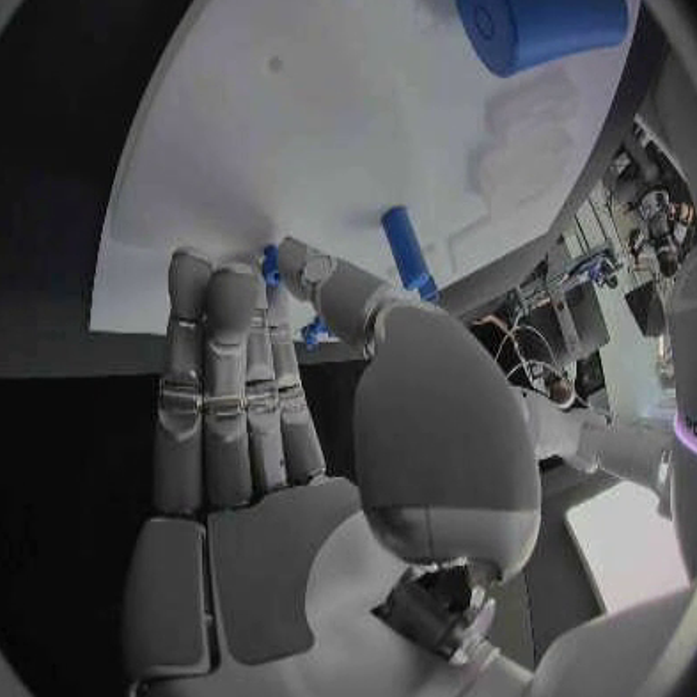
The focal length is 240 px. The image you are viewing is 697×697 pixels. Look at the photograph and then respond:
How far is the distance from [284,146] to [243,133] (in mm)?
16

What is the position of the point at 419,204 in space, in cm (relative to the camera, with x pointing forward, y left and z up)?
(14.2, -4.8, 7.5)

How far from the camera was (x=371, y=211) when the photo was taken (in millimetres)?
131

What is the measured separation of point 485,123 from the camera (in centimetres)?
9.2

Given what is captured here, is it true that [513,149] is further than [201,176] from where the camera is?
Yes

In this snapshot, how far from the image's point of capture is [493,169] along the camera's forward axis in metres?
0.13

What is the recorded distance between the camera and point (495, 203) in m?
0.17

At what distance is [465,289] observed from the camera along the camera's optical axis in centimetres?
43.5

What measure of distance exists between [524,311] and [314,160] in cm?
142.5

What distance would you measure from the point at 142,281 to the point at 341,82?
0.419 ft

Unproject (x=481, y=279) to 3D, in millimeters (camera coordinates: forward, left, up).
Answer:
(406, -252, 103)

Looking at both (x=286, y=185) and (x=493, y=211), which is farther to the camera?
(x=493, y=211)

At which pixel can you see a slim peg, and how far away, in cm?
(405, 249), 12.4 cm

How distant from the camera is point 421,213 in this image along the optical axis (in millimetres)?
153

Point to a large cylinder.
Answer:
(541, 9)

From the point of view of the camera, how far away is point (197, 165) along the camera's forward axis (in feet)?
0.21

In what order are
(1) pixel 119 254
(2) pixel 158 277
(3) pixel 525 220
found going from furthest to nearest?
(3) pixel 525 220 → (2) pixel 158 277 → (1) pixel 119 254

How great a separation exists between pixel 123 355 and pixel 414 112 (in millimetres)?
292

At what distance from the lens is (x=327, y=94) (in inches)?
2.49
